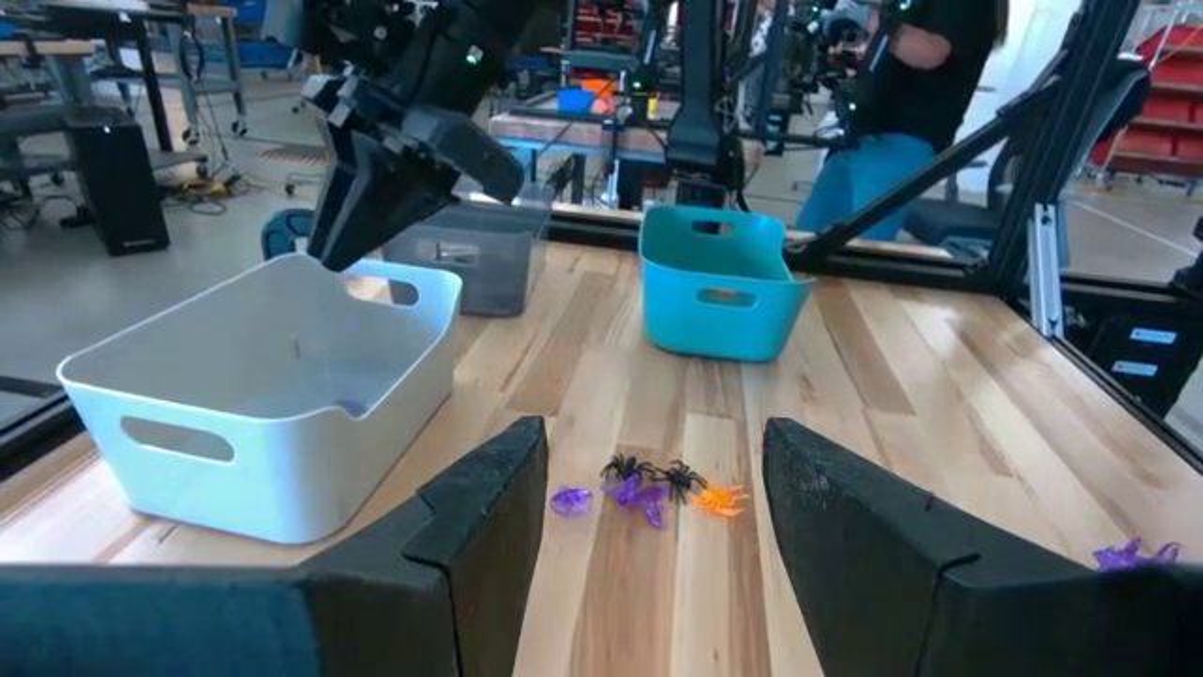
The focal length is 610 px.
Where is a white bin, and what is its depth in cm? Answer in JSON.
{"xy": [256, 401], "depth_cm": 40.6}
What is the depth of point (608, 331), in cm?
54.8
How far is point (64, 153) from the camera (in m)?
3.18
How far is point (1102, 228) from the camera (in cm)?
393.8
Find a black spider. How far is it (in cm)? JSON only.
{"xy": [679, 476], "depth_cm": 37.3}
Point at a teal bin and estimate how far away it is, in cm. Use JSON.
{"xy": [724, 328], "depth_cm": 49.2}
